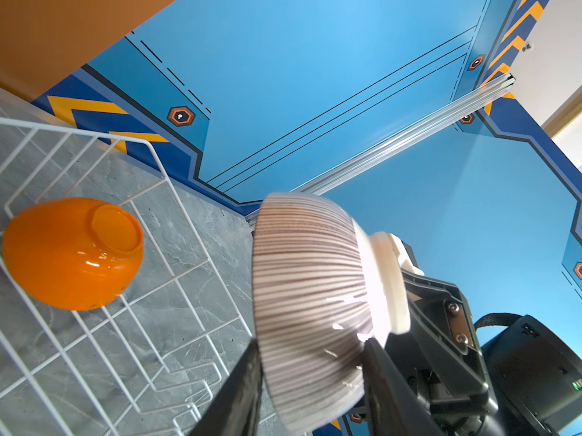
Suppose the right side of the image were blacked out. Would the orange bowl at (72, 242) be hidden? No.
If a printed copy of the photo were rotated by 180 degrees once, where would the dish rack at (175, 377) be, right or left? Right.
